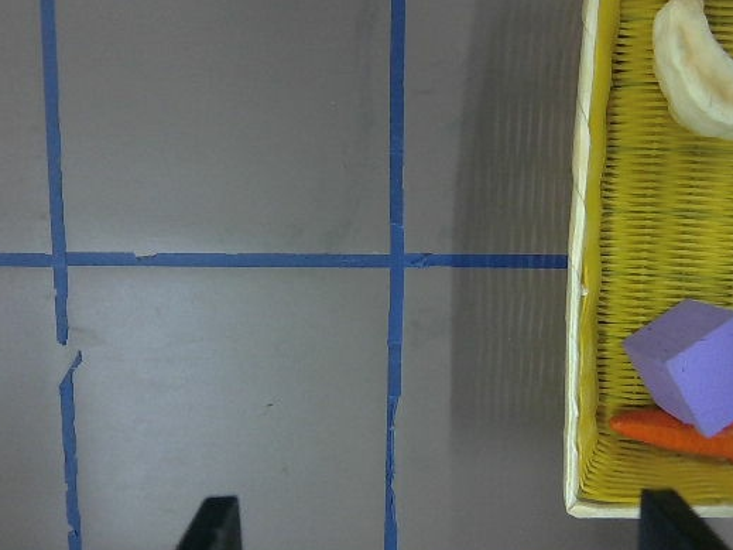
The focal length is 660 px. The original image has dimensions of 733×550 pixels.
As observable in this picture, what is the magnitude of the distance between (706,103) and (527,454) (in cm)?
27.6

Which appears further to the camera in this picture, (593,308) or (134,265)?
(134,265)

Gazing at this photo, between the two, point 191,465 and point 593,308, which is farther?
point 191,465

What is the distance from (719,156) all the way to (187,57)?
1.252 feet

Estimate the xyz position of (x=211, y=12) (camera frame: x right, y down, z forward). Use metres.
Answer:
(-0.108, -0.182, 0.457)

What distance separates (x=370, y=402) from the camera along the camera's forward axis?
493mm

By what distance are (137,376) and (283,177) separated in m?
0.18

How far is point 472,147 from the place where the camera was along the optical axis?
0.47m

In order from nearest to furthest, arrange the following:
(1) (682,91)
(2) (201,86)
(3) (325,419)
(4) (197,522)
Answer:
(4) (197,522) → (1) (682,91) → (2) (201,86) → (3) (325,419)

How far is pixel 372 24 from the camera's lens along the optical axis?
1.493 feet

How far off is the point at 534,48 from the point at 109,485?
0.45 m

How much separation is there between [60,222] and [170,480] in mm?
209

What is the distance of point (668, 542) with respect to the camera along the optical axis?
12.9cm

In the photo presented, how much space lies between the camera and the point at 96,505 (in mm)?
512

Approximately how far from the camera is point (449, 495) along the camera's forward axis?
50.2 centimetres

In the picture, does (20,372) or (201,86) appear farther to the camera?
(20,372)

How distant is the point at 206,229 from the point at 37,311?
141 millimetres

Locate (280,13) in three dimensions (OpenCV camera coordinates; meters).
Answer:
(-0.060, -0.181, 0.456)

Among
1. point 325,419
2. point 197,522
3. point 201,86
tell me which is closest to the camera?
point 197,522

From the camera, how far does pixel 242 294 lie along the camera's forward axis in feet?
1.59

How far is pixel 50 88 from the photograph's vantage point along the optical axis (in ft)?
1.53

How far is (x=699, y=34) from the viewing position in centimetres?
41.2

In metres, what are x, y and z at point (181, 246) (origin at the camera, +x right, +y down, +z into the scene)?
(-0.134, -0.021, 0.481)
